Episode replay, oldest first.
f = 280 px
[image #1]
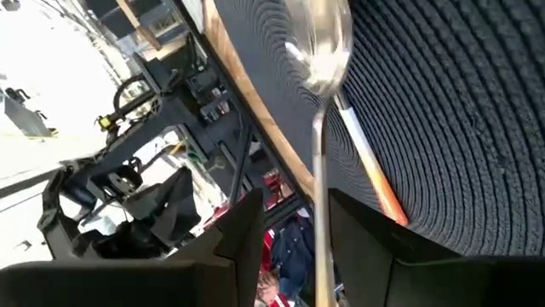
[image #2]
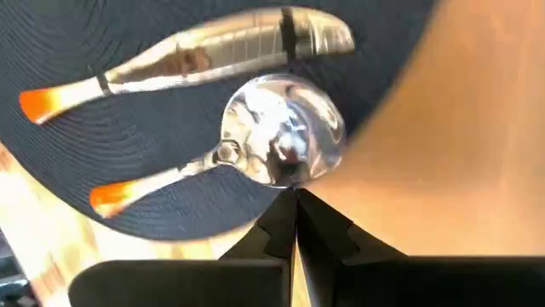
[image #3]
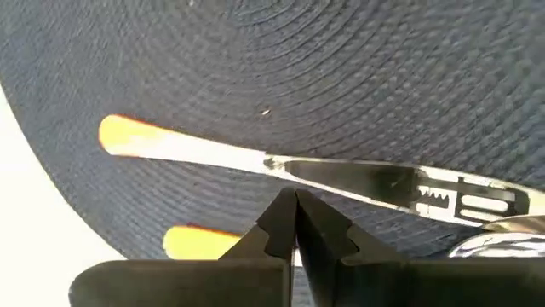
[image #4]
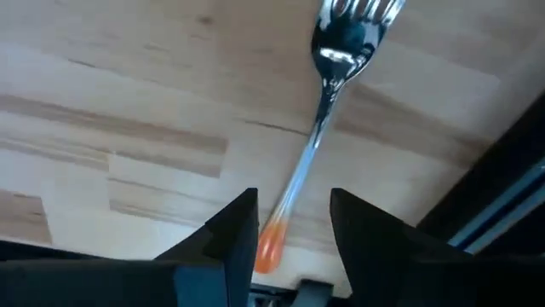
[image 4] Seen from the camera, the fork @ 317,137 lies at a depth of 0.13 meters.
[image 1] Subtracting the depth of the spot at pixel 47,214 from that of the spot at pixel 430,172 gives -0.37 meters.
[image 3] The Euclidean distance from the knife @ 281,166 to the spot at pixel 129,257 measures 0.12 meters.
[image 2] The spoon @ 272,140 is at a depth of 0.11 meters.
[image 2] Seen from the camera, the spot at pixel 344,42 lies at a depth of 0.09 meters.
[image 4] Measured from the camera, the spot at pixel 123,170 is 0.15 meters away.
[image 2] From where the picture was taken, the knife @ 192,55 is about 0.12 meters away.
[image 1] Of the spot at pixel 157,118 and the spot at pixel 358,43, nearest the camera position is the spot at pixel 358,43.
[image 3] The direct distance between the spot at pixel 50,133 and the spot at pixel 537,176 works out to 0.25 meters.
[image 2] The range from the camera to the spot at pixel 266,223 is 0.07 meters.
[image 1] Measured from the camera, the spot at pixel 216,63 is 0.55 meters away.
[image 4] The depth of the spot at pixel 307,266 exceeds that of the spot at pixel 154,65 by 0.08 meters.
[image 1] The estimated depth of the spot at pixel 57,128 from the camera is 2.77 meters.
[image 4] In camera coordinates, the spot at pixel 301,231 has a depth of 0.17 meters.
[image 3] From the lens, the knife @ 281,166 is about 0.13 meters away.
